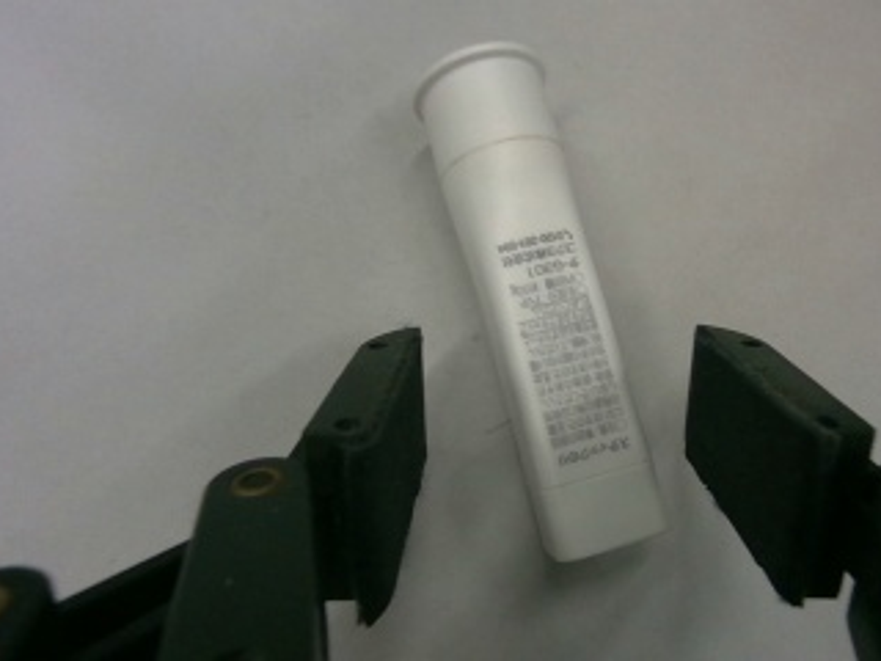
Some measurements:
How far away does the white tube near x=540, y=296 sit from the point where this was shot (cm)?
Around 10.0 centimetres.
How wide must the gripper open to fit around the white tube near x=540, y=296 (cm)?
About 2.0 centimetres, judging by the image.
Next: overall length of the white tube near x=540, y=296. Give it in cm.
Looks like 8.8 centimetres.
